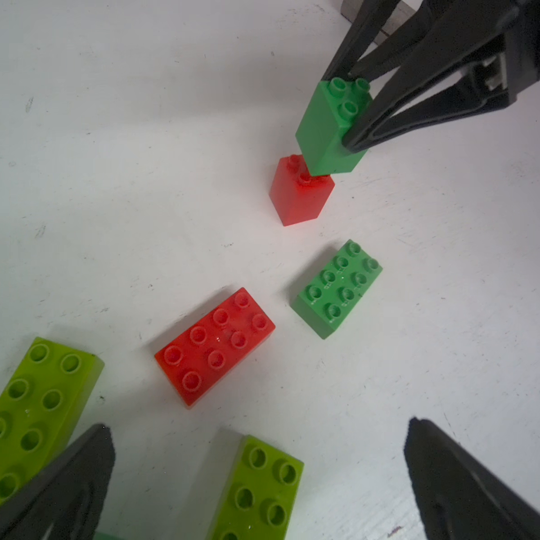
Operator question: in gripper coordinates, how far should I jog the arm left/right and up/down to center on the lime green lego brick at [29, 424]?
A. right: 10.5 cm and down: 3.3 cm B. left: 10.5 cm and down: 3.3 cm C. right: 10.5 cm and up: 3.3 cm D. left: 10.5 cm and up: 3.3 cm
B.
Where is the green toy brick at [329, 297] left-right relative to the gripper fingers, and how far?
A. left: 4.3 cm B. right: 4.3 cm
B.
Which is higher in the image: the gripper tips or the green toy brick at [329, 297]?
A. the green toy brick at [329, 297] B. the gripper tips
A.
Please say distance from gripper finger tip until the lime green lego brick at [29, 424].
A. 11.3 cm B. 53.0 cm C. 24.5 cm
A.
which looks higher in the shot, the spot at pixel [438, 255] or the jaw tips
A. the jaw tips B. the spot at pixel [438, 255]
B.
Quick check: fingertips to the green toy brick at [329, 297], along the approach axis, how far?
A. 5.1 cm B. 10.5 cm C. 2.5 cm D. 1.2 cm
B.
